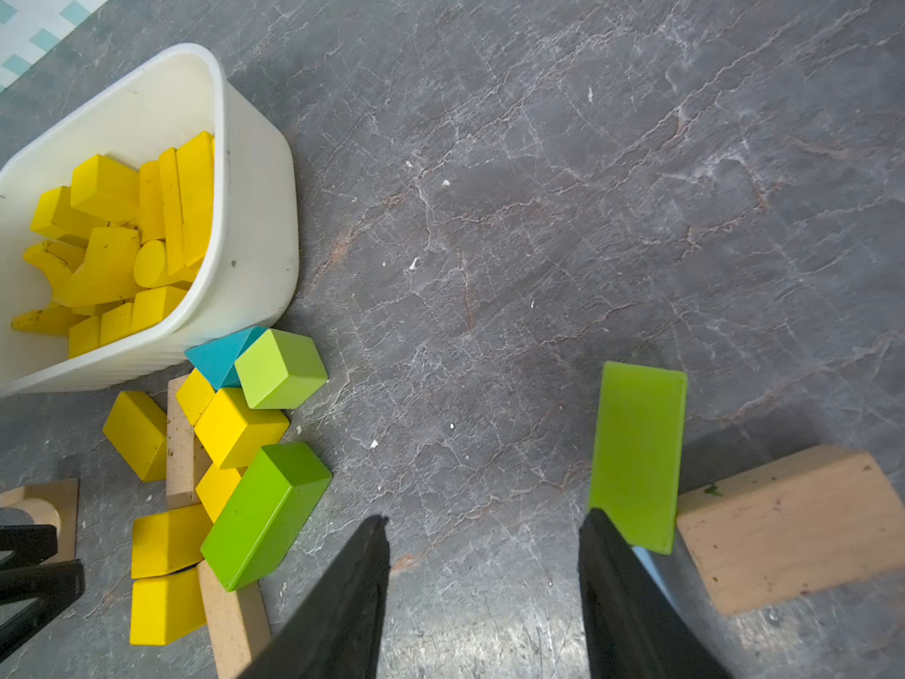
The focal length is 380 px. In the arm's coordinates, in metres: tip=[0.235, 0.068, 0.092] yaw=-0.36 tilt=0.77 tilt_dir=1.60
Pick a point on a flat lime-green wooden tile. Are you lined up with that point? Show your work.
Flat lime-green wooden tile: at (638, 453)
Spot straight below the gripper: (546, 491)
Error right in the picture ≈ 0.040 m
Error up in the picture ≈ 0.018 m
Picture right, in the arm's axes = (cos(yaw), sin(yaw)) = (cos(-0.36), sin(-0.36)) = (0.936, -0.352)
Picture up, in the arm's axes = (-sin(yaw), cos(yaw)) = (0.352, 0.936)
Move = error right · picture right + error up · picture up = 0.040 · (0.936, -0.352) + 0.018 · (0.352, 0.936) = (0.044, 0.003) m
New position = tip + move = (0.235, 0.068) + (0.044, 0.003) = (0.279, 0.071) m
Distance to move = √(0.044² + 0.003²) = 0.044 m
Lined up (within 0.02 m)? 0.044 ≥ 0.02, so no
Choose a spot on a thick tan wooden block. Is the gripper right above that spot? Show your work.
Thick tan wooden block: at (797, 529)
Spot straight below the gripper: (546, 491)
Error right in the picture ≈ 0.084 m
Error up in the picture ≈ -0.002 m
Picture right, in the arm's axes = (cos(yaw), sin(yaw)) = (cos(-0.36), sin(-0.36)) = (0.936, -0.352)
Picture up, in the arm's axes = (-sin(yaw), cos(yaw)) = (0.352, 0.936)
Move = error right · picture right + error up · picture up = 0.084 · (0.936, -0.352) + (-0.002) · (0.352, 0.936) = (0.078, -0.031) m
New position = tip + move = (0.235, 0.068) + (0.078, -0.031) = (0.313, 0.037) m
Distance to move = √(0.078² + (-0.031)²) = 0.084 m
Lined up (within 0.02 m)? 0.084 ≥ 0.02, so no
